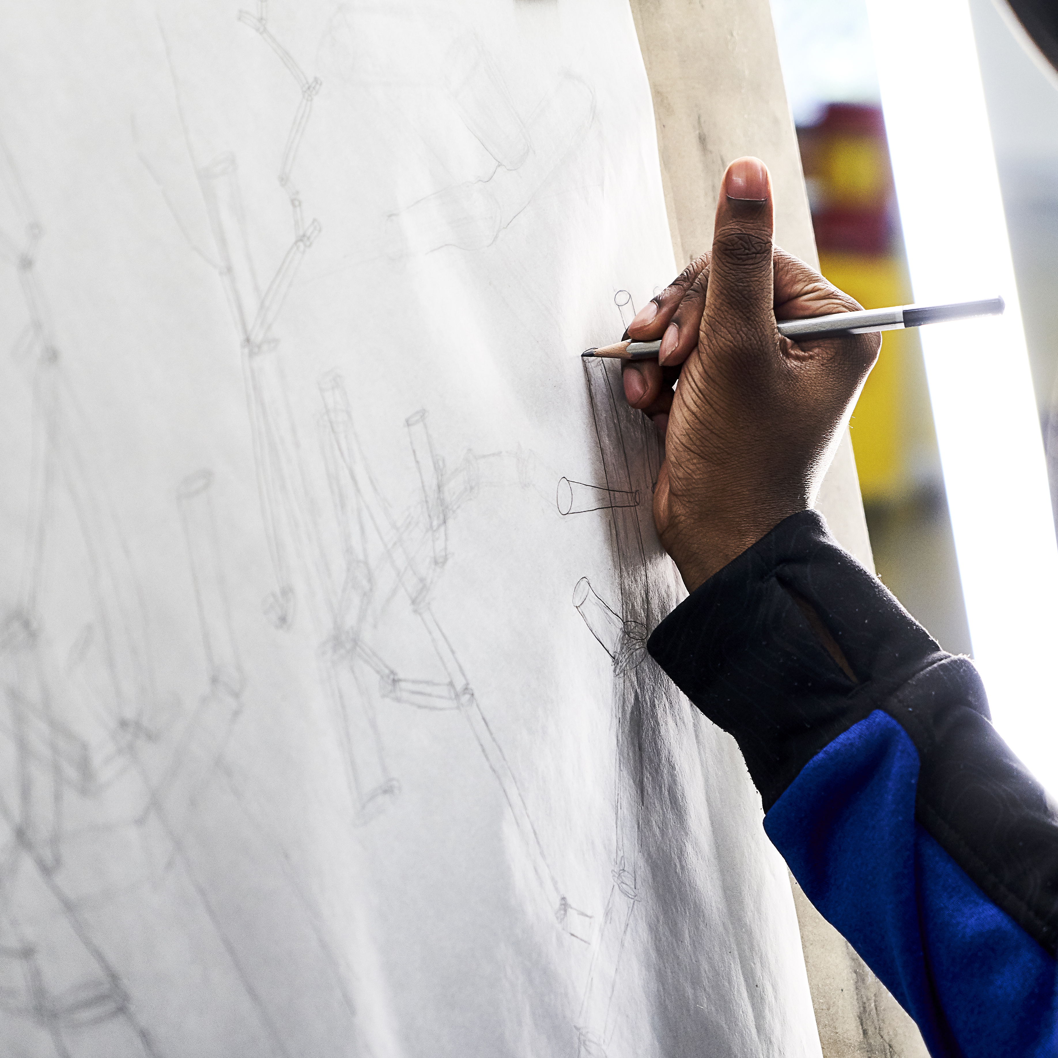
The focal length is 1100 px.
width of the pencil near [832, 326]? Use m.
0.007

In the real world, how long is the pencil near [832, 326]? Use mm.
165

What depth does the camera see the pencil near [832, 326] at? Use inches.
17.0

